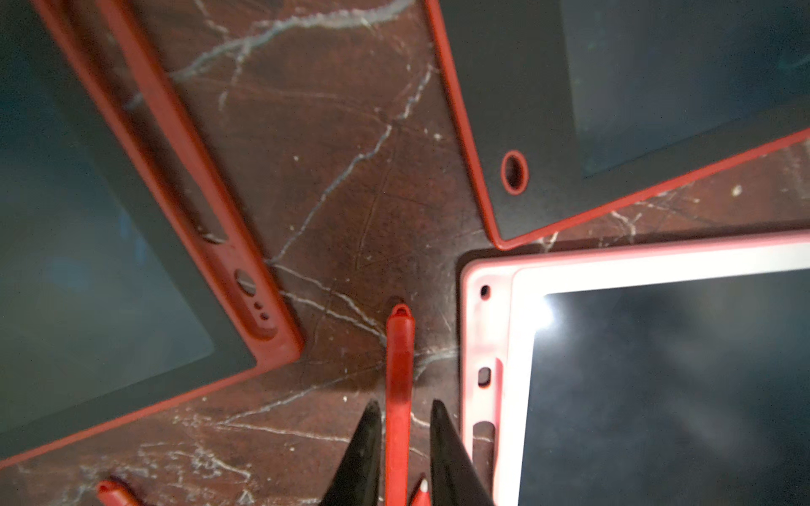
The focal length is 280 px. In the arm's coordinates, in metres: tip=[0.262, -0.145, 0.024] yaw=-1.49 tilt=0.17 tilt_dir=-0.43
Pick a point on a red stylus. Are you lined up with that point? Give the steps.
Red stylus: pixel (400, 329)
Spot straight below the gripper: (403, 403)
Gap right in the image ≈ -0.001 m
Gap up in the image ≈ 0.028 m
Image right, in the arm's axes = (cos(yaw), sin(yaw)) = (cos(-1.49), sin(-1.49)) = (0.081, -0.997)
Image up, in the arm's axes = (-sin(yaw), cos(yaw)) = (0.997, 0.081)
Move = gap right · image right + gap up · image up = -0.001 · (0.081, -0.997) + 0.028 · (0.997, 0.081) = (0.028, 0.003) m
New position = tip + move = (0.262, -0.145) + (0.028, 0.003) = (0.290, -0.142) m
Distance to move = √(0.028² + 0.003²) = 0.028 m
Lined up (within 0.02 m)? 0.028 ≥ 0.02, so no
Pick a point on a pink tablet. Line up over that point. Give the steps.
Pink tablet: pixel (637, 353)
Spot straight below the gripper: (403, 403)
Gap right in the image ≈ 0.084 m
Gap up in the image ≈ 0.013 m
Image right, in the arm's axes = (cos(yaw), sin(yaw)) = (cos(-1.49), sin(-1.49)) = (0.081, -0.997)
Image up, in the arm's axes = (-sin(yaw), cos(yaw)) = (0.997, 0.081)
Move = gap right · image right + gap up · image up = 0.084 · (0.081, -0.997) + 0.013 · (0.997, 0.081) = (0.020, -0.083) m
New position = tip + move = (0.262, -0.145) + (0.020, -0.083) = (0.282, -0.228) m
Distance to move = √(0.020² + (-0.083)²) = 0.085 m
Lined up to begin with (within 0.02 m)? 0.085 ≥ 0.02, so no
